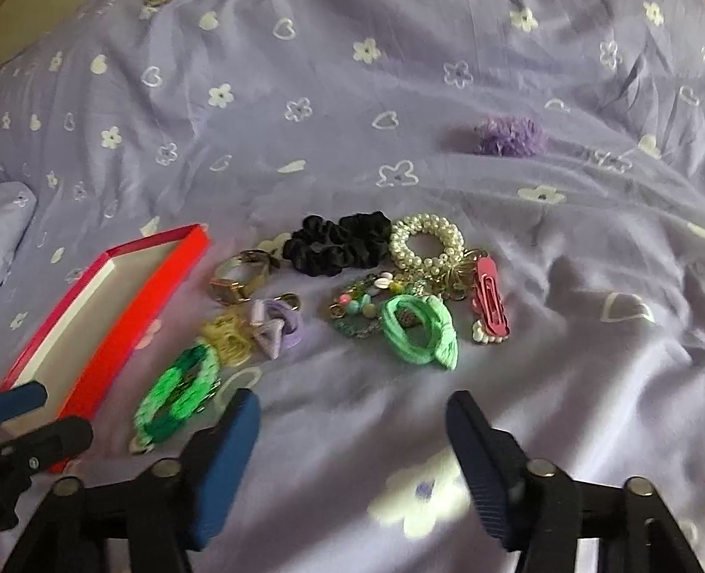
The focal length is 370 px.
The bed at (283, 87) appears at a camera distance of 51.8 centimetres.
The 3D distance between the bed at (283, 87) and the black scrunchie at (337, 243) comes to 38.1 centimetres.
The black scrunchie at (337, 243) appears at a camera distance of 28.2 centimetres.
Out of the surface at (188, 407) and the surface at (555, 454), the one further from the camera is the surface at (188, 407).
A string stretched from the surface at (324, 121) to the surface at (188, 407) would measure 43.1 centimetres.
